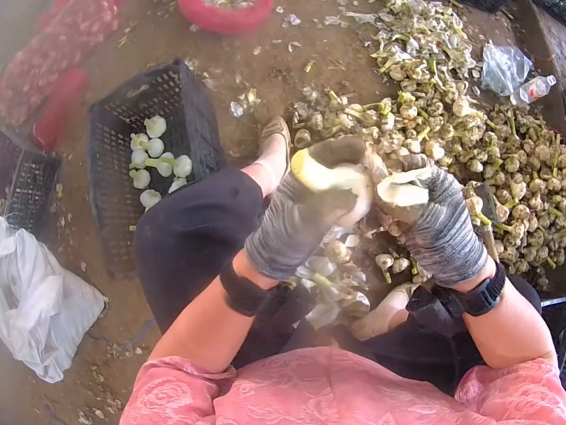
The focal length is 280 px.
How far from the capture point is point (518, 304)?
191 millimetres

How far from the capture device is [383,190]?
199 mm

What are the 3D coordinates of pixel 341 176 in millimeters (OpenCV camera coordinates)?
(46, -29, 215)

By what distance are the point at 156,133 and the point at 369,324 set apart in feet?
2.317

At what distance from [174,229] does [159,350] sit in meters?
0.143

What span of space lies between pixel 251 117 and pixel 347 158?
20.95 inches

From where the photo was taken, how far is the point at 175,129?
0.716m

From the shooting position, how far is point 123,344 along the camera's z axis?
66.7cm

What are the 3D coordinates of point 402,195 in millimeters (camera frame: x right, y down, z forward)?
(90, -13, 196)

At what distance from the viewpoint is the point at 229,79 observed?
2.320 ft

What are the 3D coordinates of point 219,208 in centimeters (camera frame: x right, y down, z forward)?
(-8.1, -0.5, 34.7)

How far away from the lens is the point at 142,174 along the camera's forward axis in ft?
2.127

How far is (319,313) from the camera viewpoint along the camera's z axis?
640 millimetres

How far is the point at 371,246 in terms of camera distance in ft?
2.191

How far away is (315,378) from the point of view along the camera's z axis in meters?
0.265
